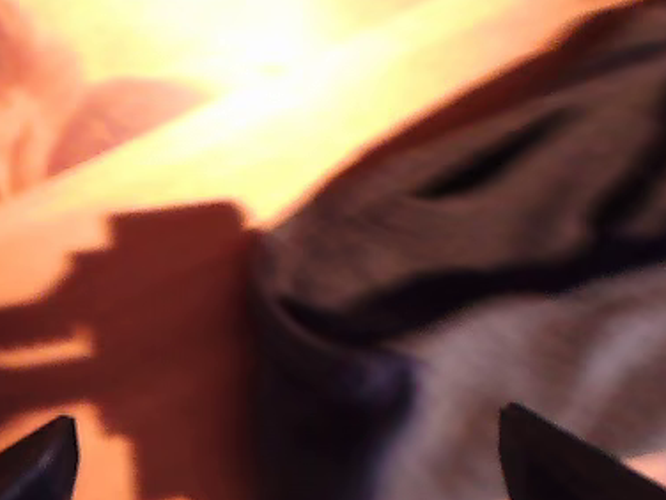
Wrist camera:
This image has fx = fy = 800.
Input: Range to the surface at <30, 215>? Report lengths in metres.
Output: Approximately 0.14 m.
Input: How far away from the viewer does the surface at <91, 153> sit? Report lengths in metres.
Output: Approximately 0.14 m.
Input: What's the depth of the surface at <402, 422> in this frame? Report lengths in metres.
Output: Approximately 0.18 m.
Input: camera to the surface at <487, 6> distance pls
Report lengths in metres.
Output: Approximately 0.17 m.
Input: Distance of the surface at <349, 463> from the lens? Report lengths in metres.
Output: Approximately 0.18 m.
